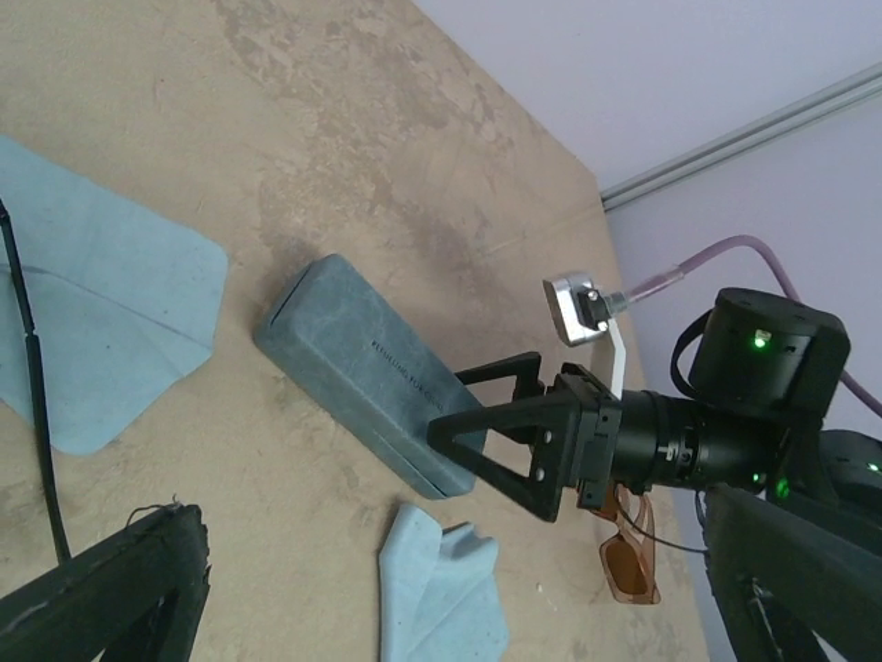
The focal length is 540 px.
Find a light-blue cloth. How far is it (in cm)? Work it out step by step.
Position in the image: (124, 282)
Edge pixels: (29, 298), (224, 256)
Span in pixels = sqrt((224 - 29)^2 + (298 - 256)^2) = 199 px
True span: about 9.1 cm
Distance from the camera = focal length * true span / span in pixels = 540 * 9.1 / 199 = 24.7 cm
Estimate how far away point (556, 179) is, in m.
0.72
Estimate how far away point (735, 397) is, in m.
0.30
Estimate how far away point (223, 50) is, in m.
0.33
